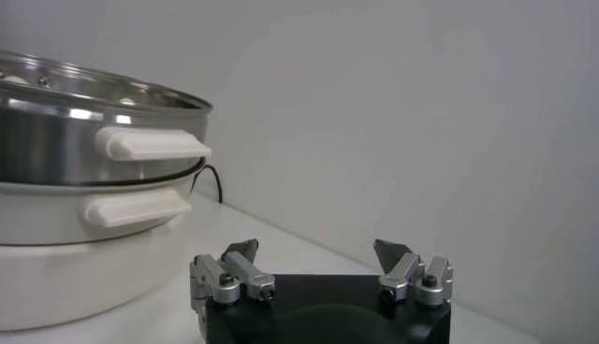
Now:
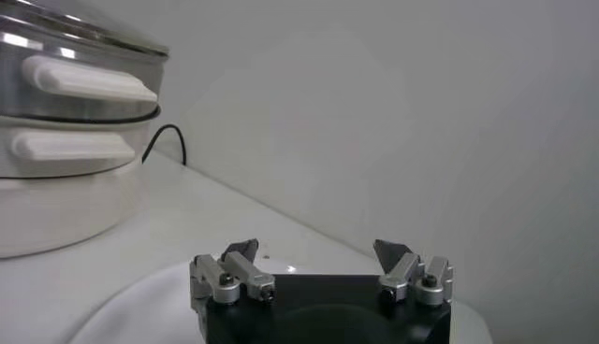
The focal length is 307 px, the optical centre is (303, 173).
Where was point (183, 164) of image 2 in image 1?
[220, 202]
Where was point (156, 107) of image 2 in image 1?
[202, 155]
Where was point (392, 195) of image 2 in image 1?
[438, 223]
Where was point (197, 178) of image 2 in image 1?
[233, 215]
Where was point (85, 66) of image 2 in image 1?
[147, 130]
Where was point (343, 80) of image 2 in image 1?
[377, 110]
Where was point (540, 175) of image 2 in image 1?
out of view
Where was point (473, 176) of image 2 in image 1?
[525, 198]
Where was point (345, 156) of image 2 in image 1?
[386, 186]
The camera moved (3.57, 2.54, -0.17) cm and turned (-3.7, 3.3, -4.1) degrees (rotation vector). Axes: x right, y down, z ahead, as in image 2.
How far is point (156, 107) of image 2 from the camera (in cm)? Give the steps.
In image 1: (202, 155)
Lens distortion: small
Corrected for the turn = (202, 155) rotated by (3.7, -3.3, 4.1) degrees = (184, 126)
Parallax in x = 184 − 156 = 28 px
Pixels from centre = 184 − 303 = -119 px
Depth = (focal length × move right − pixels from centre × move ahead) / parallax = (307 × 3.57 − (-119) × (-0.17)) / 28 = (1095.99 − 20.23) / 28 = 1075.76 / 28 = 38.4 cm
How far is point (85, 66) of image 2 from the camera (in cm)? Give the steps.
In image 1: (147, 130)
Lens distortion: small
Corrected for the turn = (147, 130) rotated by (3.7, -3.3, 4.1) degrees = (126, 96)
Parallax in x = 126 − 85 = 41 px
Pixels from centre = 126 − 303 = -177 px
Depth = (focal length × move right − pixels from centre × move ahead) / parallax = (307 × 3.57 − (-177) × (-0.17)) / 41 = (1095.99 − 30.09) / 41 = 1065.9 / 41 = 26.0 cm
